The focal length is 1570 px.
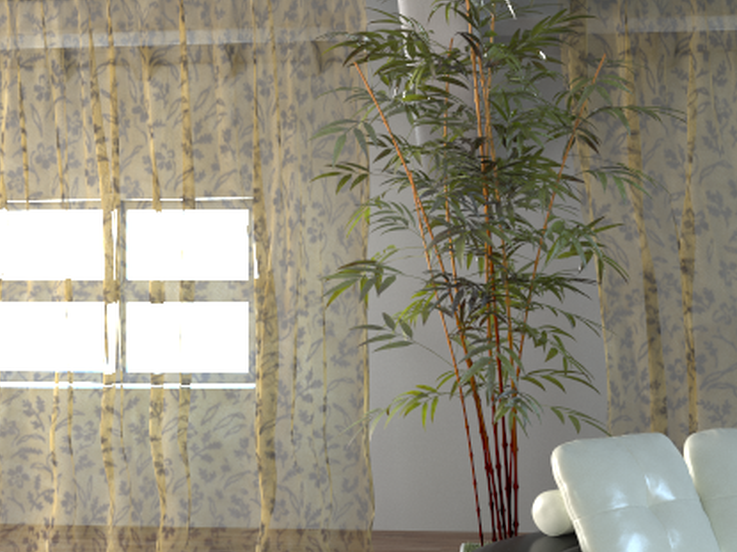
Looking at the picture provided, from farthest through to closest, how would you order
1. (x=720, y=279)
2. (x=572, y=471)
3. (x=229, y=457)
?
(x=229, y=457)
(x=720, y=279)
(x=572, y=471)

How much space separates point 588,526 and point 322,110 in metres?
10.1

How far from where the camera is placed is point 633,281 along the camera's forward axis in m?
12.7

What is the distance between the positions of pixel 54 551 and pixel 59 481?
2.03ft

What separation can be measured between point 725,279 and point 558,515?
8.12 meters

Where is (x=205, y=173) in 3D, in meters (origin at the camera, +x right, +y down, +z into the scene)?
(-1.52, -0.96, 14.60)

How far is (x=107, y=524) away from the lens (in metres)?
13.4

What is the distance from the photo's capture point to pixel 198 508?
46.8 feet

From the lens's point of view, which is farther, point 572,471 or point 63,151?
point 63,151

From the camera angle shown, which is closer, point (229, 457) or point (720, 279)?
point (720, 279)

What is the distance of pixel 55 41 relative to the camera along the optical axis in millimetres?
14690

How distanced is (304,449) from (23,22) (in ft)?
16.6

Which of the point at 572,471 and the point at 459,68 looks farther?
the point at 459,68

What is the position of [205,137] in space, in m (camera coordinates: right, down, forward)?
(-1.53, -1.29, 14.63)

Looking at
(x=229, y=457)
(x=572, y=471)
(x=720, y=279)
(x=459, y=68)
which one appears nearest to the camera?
(x=572, y=471)

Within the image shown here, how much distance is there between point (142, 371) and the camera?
14.8m

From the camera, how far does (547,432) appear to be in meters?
7.65

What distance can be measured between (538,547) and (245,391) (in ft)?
31.9

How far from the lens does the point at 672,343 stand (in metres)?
12.7

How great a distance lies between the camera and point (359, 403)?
1258 centimetres

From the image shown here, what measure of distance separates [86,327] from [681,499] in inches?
437

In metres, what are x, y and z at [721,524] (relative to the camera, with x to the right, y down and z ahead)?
(1.02, 0.72, 4.68)

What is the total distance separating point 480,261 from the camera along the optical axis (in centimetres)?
607
